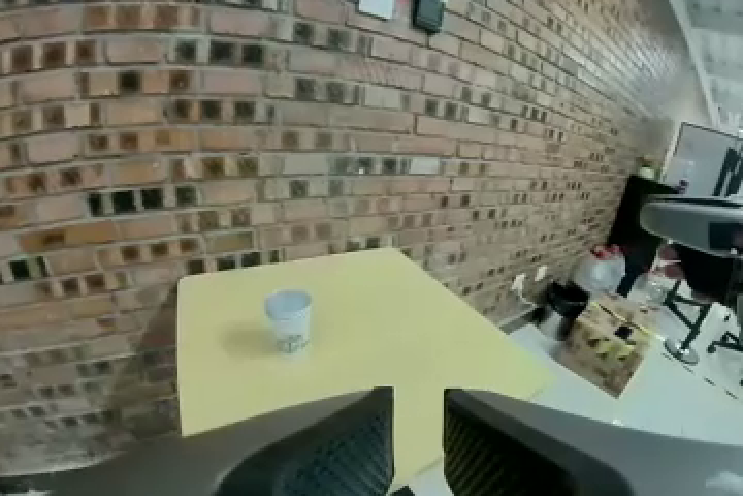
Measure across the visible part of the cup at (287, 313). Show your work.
Actual size: about 10.5 cm
Endpoints: (287, 290), (287, 352)
Size in the image = 352 - 290 = 62 px
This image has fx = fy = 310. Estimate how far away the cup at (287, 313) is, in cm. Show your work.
Depth = focal length * actual size / size in the image = 310 * 10.5 / 62 = 52.5 cm
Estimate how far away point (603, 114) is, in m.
1.525
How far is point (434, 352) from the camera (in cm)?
56.6
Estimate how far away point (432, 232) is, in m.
1.082
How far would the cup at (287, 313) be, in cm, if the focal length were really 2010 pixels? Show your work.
Depth = focal length * actual size / size in the image = 2010 * 10.5 / 62 = 340.4 cm
